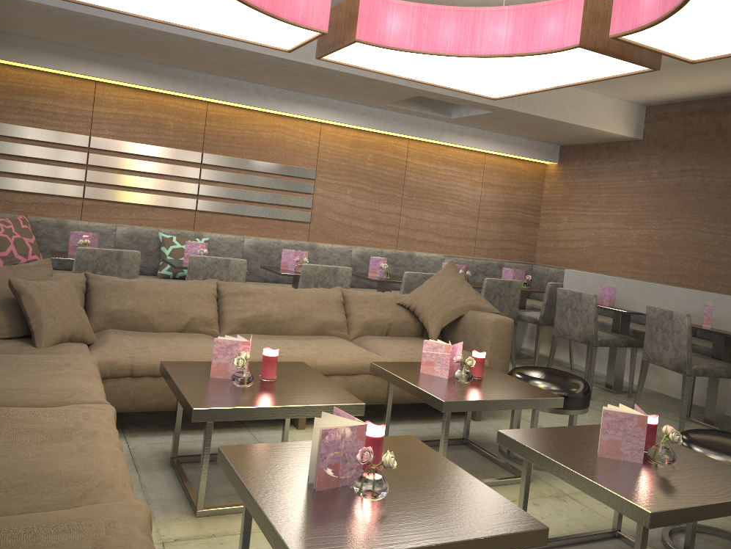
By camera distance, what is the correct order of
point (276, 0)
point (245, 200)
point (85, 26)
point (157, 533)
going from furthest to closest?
point (245, 200) > point (85, 26) > point (276, 0) > point (157, 533)

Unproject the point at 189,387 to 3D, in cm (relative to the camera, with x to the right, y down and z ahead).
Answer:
(-66, 42, 247)

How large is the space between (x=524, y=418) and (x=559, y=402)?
1163mm

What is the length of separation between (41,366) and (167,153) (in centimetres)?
319

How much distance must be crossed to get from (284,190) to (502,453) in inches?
133

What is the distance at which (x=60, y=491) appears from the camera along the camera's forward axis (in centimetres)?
157

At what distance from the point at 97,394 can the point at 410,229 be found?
4558 millimetres

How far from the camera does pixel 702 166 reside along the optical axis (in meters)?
5.57

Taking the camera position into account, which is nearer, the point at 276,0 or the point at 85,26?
the point at 276,0

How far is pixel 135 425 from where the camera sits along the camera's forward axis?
126 inches

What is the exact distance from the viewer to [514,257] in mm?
7244

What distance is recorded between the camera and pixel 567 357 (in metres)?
6.22

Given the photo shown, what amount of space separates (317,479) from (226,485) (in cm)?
110

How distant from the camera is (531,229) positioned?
7306 millimetres

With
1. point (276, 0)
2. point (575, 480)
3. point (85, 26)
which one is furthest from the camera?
point (85, 26)

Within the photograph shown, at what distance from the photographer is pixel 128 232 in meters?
5.21

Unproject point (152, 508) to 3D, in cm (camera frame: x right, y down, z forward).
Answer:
(-76, 83, 239)

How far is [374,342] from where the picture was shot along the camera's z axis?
3.85m

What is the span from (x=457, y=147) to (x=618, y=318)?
249 cm

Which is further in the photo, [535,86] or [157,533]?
[535,86]

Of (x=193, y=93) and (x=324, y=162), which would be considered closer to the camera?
(x=193, y=93)

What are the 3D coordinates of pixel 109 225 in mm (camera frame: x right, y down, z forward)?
(-2040, -390, 5148)

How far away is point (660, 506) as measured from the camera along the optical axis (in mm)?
1858
